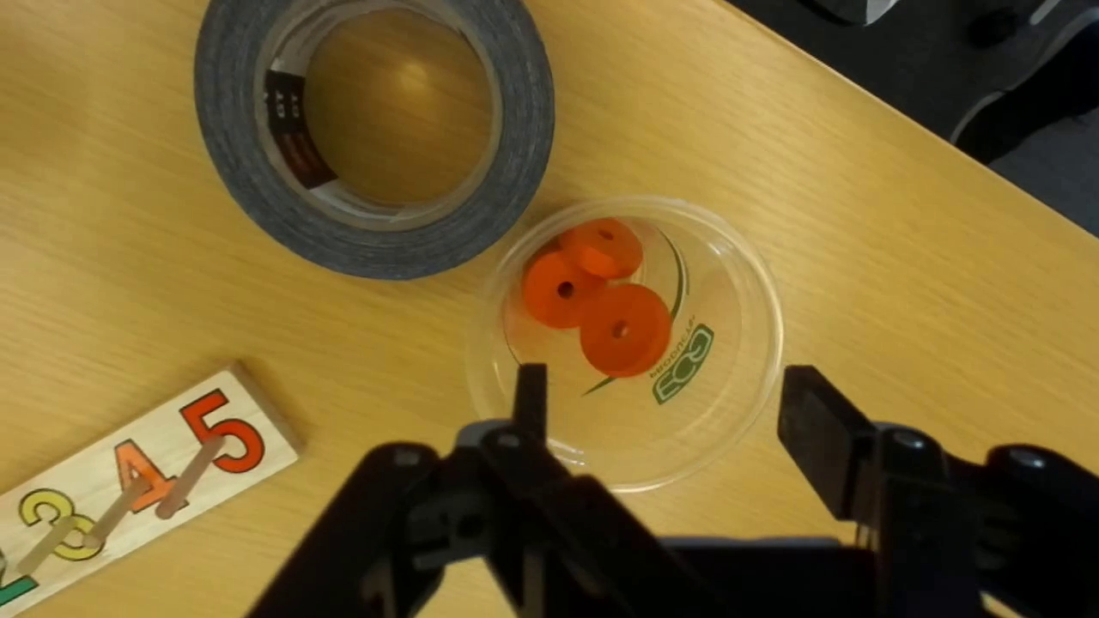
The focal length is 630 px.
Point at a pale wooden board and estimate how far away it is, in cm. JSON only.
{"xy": [167, 447], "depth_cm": 28.7}
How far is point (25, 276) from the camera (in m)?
0.27
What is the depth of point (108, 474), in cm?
28.8
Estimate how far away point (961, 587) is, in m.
0.08
